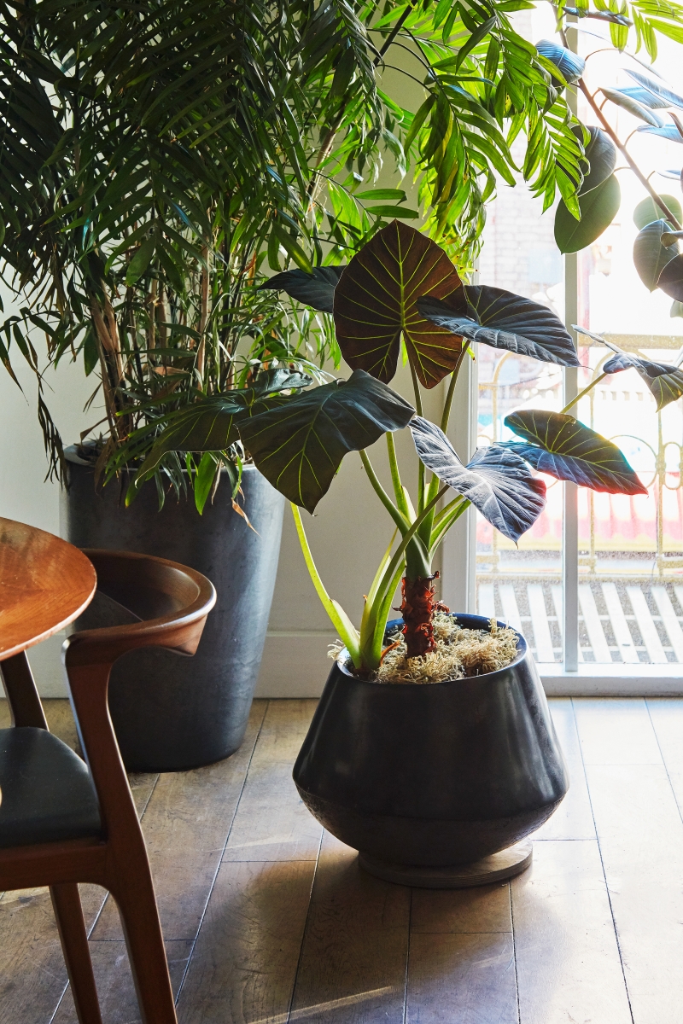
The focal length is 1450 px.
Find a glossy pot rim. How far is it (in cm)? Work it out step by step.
Location: (445, 681)
Endpoints: (348, 679), (527, 646)
Size in the image = √((527 - 348)² + (679 - 646)²) = 182 px
Physical size ≈ 26.3 cm
Distance from the camera = focal length × physical size / size in the image = 1450 × 26.3 / 182 = 209.5 cm
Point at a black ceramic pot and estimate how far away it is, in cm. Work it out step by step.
Location: (230, 636)
Endpoints: (181, 501), (194, 765)
Size in the image = √((194 - 181)² + (765 - 501)²) = 264 px
Physical size ≈ 46.2 cm
Distance from the camera = focal length × physical size / size in the image = 1450 × 46.2 / 264 = 253.8 cm
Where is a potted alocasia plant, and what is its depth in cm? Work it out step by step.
Location: (430, 672)
Endpoints: (389, 226), (440, 866)
Size in the image = √((440 - 389)² + (866 - 226)²) = 642 px
Physical size ≈ 91.5 cm
Distance from the camera = focal length × physical size / size in the image = 1450 × 91.5 / 642 = 206.7 cm
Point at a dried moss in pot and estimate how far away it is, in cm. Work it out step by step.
Location: (446, 654)
Endpoints: (329, 655), (516, 643)
Size in the image = √((516 - 329)² + (655 - 643)²) = 187 px
Physical size ≈ 28.2 cm
Distance from the camera = focal length × physical size / size in the image = 1450 × 28.2 / 187 = 218.7 cm
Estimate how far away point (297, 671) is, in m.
2.953
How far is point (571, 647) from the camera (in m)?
2.951
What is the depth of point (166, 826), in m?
2.379
